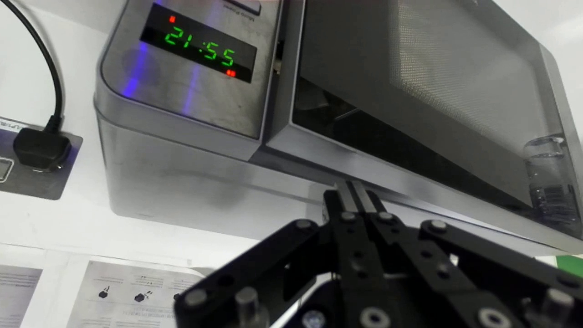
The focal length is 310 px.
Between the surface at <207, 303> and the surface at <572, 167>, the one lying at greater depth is the surface at <572, 167>.
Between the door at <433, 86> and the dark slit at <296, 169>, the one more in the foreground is the dark slit.
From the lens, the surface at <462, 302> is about 0.07m away.
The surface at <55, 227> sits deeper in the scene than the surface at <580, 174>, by 0.06m.
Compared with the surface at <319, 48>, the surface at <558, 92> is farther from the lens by 0.18m.
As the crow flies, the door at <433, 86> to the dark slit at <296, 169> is 0.12m.
